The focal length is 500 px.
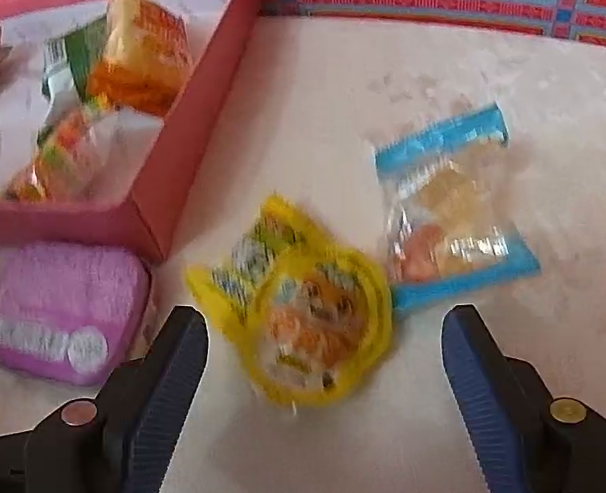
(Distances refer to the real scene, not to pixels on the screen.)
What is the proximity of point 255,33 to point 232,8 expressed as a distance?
0.043 metres

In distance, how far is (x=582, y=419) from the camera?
2.78 inches

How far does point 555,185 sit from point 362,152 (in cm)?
7.2

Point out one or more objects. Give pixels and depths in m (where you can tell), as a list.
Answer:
- yellow jelly cup (319, 315): 0.124 m
- blue-edged clear candy bag (447, 203)

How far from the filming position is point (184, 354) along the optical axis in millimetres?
102

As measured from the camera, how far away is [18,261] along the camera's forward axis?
5.87 inches

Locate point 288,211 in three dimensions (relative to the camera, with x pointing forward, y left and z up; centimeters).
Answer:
(15.4, 0.5, 1.1)

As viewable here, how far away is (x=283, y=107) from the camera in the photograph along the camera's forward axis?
199 millimetres

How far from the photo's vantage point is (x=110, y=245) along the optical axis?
15.2 cm

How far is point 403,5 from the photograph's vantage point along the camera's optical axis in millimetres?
228

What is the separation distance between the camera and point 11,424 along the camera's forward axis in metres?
0.132

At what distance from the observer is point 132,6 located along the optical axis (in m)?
0.192

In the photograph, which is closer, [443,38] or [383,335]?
[383,335]

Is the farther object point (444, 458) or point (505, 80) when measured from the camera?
point (505, 80)

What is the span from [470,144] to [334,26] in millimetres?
126

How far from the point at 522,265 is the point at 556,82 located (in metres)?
0.116

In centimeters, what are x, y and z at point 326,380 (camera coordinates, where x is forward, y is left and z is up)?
(12.2, -0.6, -3.4)

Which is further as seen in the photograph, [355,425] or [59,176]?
[59,176]
